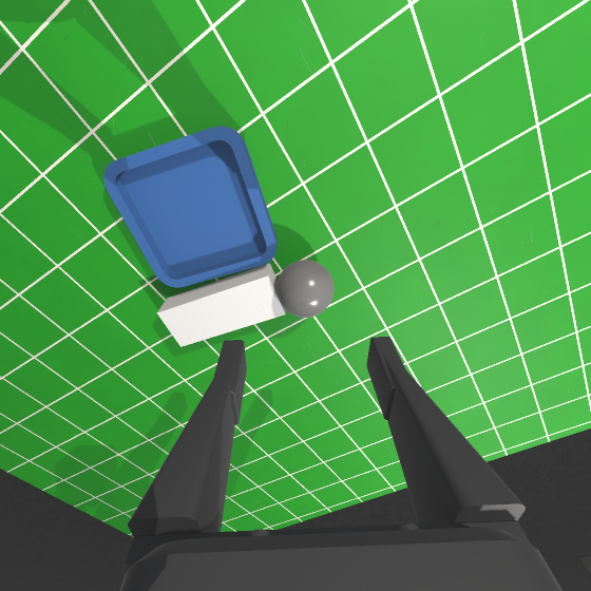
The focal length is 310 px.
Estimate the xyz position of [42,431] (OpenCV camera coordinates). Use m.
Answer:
(-0.278, 0.149, 0.336)

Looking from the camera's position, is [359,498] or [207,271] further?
[359,498]

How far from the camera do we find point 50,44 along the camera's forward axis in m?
0.172

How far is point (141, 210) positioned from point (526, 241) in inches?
11.27

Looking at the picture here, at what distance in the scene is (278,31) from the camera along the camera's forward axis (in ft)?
0.559

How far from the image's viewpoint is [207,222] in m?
0.220

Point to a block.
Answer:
[223, 306]

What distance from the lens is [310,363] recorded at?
29.3 centimetres

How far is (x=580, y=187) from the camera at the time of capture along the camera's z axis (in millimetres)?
215

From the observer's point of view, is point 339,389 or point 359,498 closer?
point 339,389

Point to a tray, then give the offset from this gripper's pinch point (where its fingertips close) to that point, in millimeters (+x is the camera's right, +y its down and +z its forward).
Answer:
[194,207], offset (-77, -91, 61)

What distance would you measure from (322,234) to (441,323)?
13.7 cm

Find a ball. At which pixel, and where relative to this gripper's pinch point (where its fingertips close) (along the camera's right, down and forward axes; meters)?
(305, 288), offset (0.001, -0.034, 0.053)

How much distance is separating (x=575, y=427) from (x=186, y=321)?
439 mm

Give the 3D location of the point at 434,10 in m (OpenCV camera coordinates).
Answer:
(0.076, -0.156, 0.167)

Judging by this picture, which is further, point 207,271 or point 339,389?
point 339,389

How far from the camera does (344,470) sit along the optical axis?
38.2 cm

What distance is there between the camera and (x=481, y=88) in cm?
18.5

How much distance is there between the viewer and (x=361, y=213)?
222 millimetres

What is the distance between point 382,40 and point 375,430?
0.344 metres
